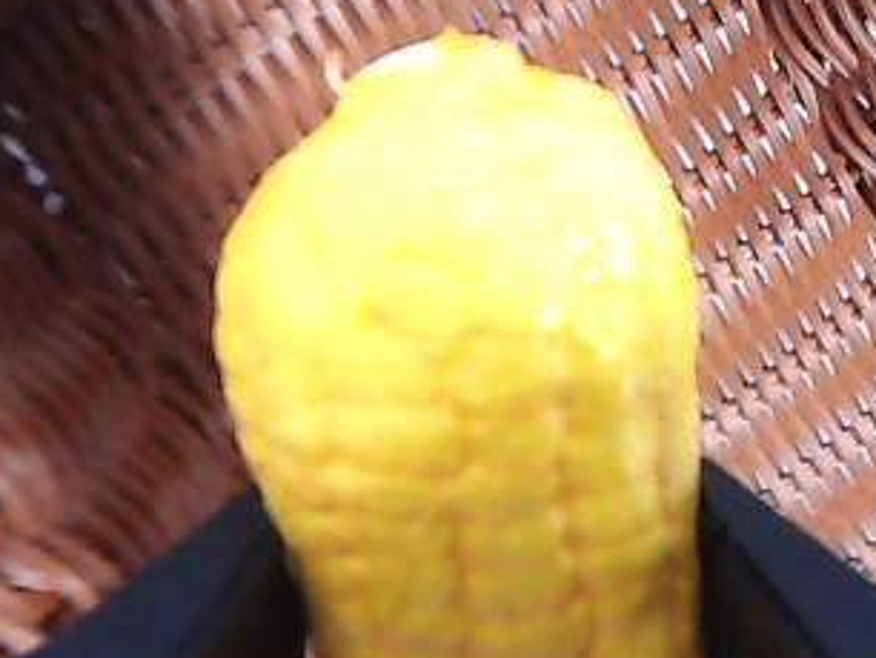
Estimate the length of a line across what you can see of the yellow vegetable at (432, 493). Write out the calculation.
Actual size ≈ 4.2 cm
Edge pixels: (271, 509), (696, 468)
Apparent size = √((696 − 271)² + (509 − 468)²) = 427 px
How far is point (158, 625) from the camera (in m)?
0.119
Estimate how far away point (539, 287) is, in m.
0.112
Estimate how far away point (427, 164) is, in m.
0.118
